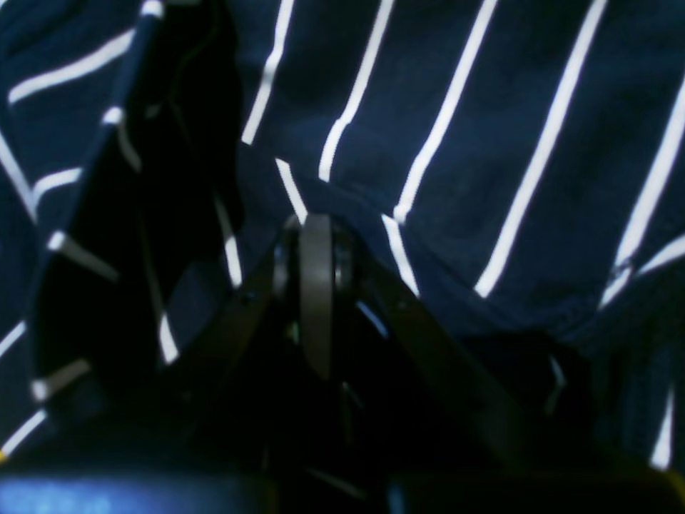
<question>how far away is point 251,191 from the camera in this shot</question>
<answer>around 12.4 cm</answer>
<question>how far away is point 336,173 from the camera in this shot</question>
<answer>around 11.7 cm</answer>
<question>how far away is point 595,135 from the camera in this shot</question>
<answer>around 10.5 cm</answer>
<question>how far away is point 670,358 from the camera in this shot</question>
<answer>around 9.8 cm</answer>
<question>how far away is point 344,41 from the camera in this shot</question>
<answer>around 11.7 cm</answer>
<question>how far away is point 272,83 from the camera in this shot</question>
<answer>around 12.2 cm</answer>
